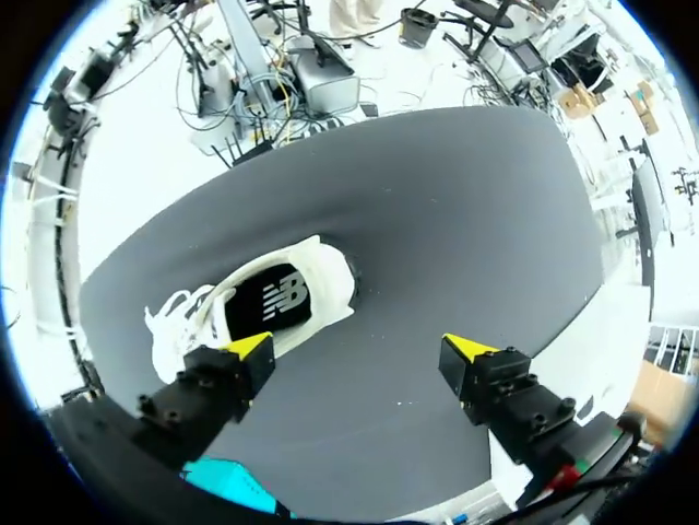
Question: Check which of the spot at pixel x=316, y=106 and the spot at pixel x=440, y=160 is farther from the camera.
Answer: The spot at pixel x=316, y=106 is further away.

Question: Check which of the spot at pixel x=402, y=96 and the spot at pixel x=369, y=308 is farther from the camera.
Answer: The spot at pixel x=402, y=96 is further away.

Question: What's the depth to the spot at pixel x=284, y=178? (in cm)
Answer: Maybe 25.1 centimetres.

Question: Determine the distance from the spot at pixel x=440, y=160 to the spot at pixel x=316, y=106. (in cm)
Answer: Straight line: 81.5 centimetres.

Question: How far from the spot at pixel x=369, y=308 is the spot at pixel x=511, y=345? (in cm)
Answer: approx 21.8 centimetres

